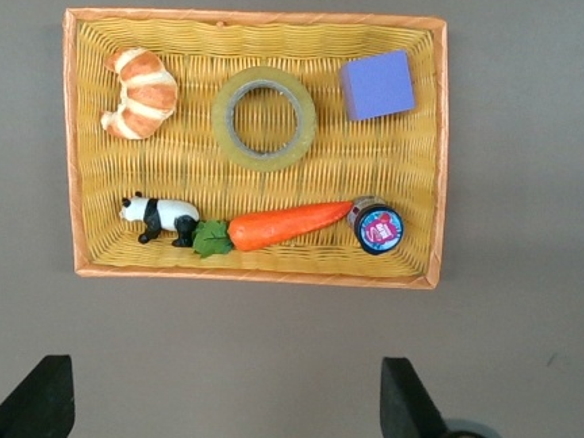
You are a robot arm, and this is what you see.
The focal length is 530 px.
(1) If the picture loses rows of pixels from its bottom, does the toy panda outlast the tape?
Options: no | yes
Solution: no
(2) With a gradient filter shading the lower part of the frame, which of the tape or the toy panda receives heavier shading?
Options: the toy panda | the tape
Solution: the toy panda
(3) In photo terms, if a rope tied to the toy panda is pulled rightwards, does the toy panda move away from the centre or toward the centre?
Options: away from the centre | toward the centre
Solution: toward the centre
